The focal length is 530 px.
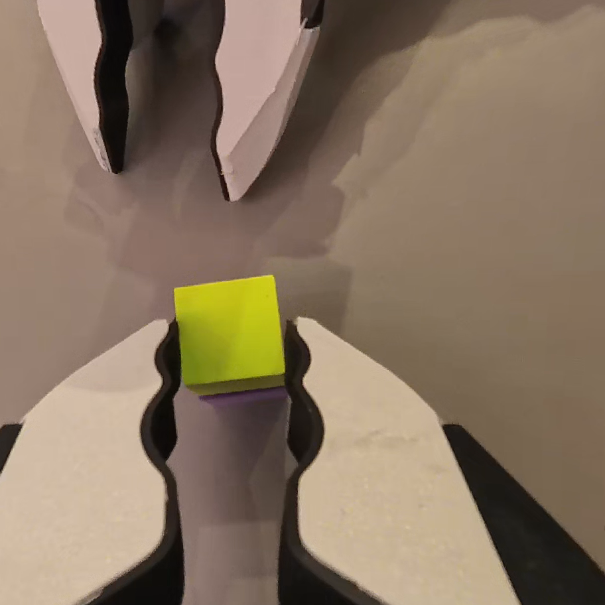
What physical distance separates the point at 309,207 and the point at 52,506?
14.3cm

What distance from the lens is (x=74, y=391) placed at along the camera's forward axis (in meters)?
0.095

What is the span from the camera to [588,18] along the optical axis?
21.6 centimetres

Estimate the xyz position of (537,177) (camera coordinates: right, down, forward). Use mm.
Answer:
(77, -40, 200)

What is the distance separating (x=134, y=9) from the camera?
0.618 ft

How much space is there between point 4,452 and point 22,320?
0.374 ft

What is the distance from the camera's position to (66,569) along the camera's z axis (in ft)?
0.200

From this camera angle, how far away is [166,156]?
0.197 metres

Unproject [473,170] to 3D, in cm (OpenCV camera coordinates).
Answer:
(5.6, -4.3, 20.0)

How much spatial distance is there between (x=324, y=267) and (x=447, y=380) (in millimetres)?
55

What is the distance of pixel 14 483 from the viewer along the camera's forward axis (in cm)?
7.3

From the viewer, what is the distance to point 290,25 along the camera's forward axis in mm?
148

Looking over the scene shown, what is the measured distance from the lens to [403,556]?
69mm

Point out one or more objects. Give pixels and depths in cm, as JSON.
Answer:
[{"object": "lime-green cube", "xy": [228, 337], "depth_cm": 13.0}]
